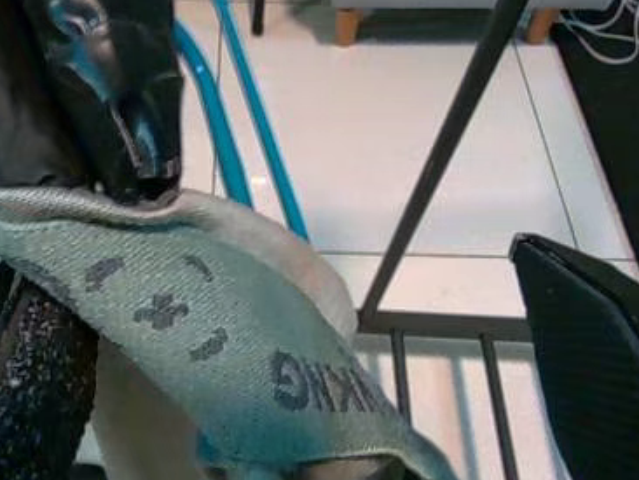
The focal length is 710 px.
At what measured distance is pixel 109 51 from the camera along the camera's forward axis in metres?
0.088

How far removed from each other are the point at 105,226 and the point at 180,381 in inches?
0.92

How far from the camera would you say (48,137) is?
0.283ft

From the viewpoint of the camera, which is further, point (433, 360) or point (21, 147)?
point (433, 360)

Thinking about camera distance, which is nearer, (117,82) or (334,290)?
(117,82)

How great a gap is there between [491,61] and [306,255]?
446mm

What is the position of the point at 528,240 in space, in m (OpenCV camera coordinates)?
(0.032, 0.000, 0.113)

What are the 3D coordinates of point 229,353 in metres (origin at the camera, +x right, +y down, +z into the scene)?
(-0.013, 0.016, 0.098)

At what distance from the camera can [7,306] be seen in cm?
7.7

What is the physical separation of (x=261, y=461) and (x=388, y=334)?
77.7cm

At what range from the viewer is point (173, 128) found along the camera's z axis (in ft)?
0.310

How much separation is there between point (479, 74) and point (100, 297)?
506 millimetres

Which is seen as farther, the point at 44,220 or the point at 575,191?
the point at 575,191

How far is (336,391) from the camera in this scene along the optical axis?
0.119m

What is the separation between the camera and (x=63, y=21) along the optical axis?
8.7cm

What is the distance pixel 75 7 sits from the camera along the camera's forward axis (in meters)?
0.088

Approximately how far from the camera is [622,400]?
9.1 centimetres

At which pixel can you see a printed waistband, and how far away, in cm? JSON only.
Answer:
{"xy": [220, 341], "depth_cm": 9.7}
